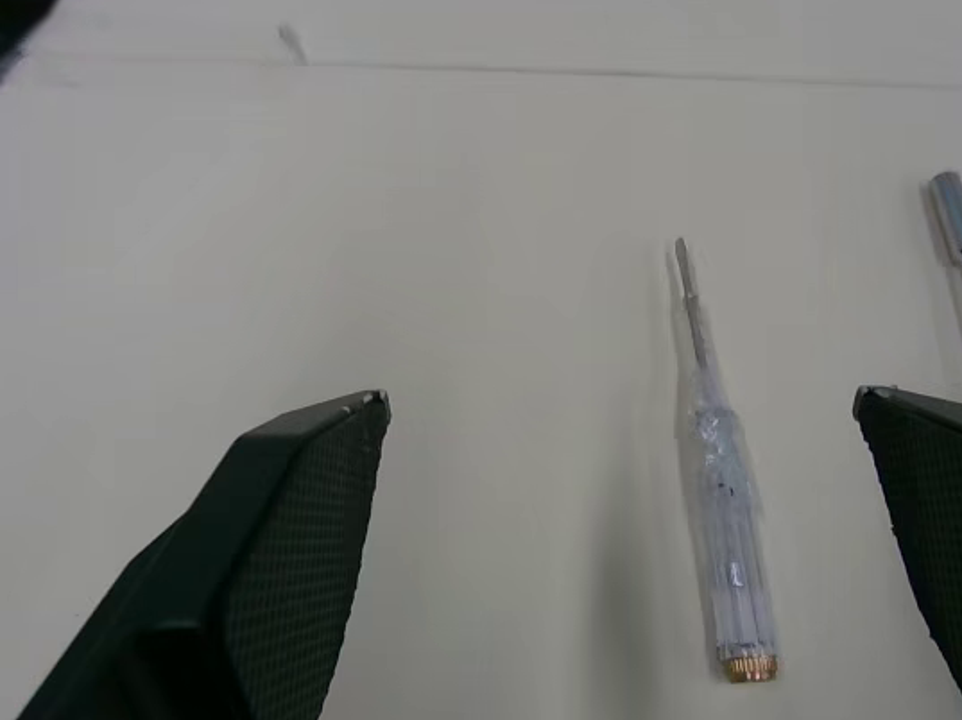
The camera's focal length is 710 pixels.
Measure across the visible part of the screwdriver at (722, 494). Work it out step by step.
True size ≈ 13.4 cm
Edge pixels: (678, 241), (755, 682)
Size in pixels = √((755 - 678)² + (682 - 241)²) = 448 px
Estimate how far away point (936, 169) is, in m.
0.25
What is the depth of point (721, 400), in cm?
20.6
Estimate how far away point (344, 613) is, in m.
0.09
